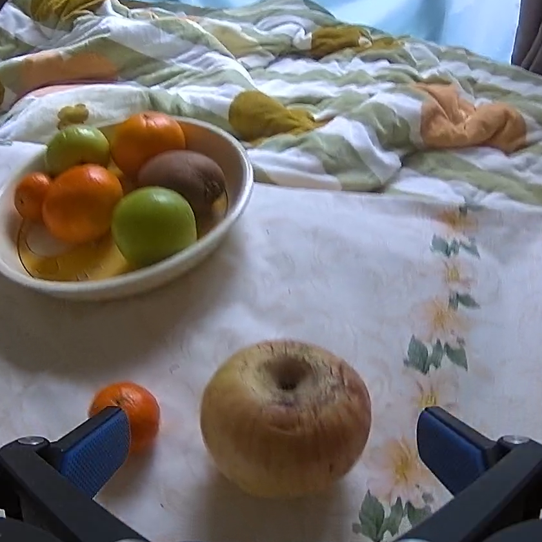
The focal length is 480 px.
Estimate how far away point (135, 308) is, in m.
0.282
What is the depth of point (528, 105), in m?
0.770
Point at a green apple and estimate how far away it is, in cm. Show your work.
Position in the image: (153, 220)
Edge pixels: (114, 242), (189, 204)
Apparent span = √((189 − 114)² + (242 − 204)²) = 84 px
True span ≈ 4.9 cm
Distance from the camera = focal length × true span / apparent span = 480 × 4.9 / 84 = 28.0 cm
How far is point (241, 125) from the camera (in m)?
0.717
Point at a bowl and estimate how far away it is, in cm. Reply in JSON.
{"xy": [3, 223], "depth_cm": 30.8}
